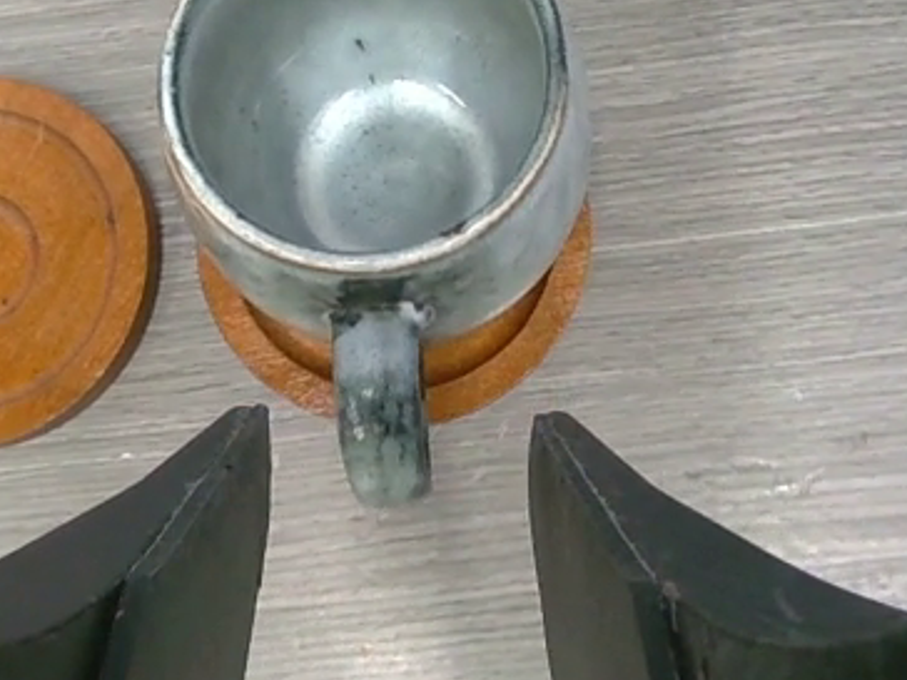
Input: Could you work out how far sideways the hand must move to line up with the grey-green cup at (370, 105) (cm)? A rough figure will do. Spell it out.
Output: Left: one centimetre
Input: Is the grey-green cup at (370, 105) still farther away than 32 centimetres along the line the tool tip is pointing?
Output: Nope
